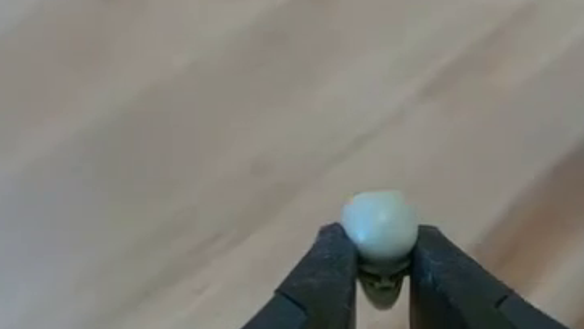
In this image, the depth of pixel x=418, y=171 is roughly 233 millimeters.
Between pixel x=349, y=294 and pixel x=336, y=86, the one that comes first in depth is pixel x=349, y=294.
From the lens, pixel x=542, y=326 is about 63 millimeters away.
Pixel x=513, y=120 sits deeper in the scene than pixel x=120, y=66, by 41 millimeters.
The 3D distance between pixel x=271, y=8 and pixel x=336, y=86 comes to 42 millimeters.
The straight-line distance between pixel x=120, y=66 and pixel x=418, y=171 is 132 millimeters.
As far as I can tell, pixel x=271, y=8 is 217 millimeters from the camera.
